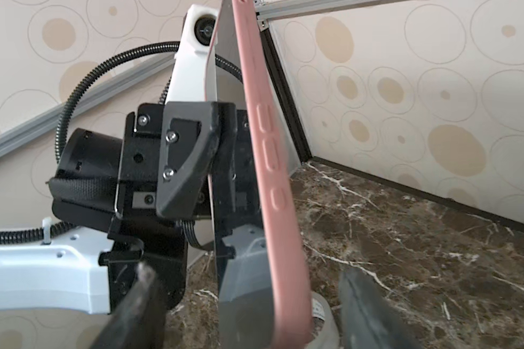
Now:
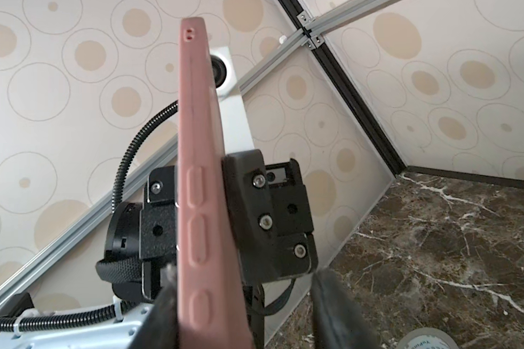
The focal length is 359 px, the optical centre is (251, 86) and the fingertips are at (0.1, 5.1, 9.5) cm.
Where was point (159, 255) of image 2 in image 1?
[136, 180]
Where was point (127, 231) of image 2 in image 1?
[83, 156]
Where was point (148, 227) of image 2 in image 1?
[129, 153]
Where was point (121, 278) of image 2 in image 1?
[82, 196]
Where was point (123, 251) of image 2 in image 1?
[77, 173]
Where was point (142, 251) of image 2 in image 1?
[121, 173]
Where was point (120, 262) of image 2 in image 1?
[82, 181]
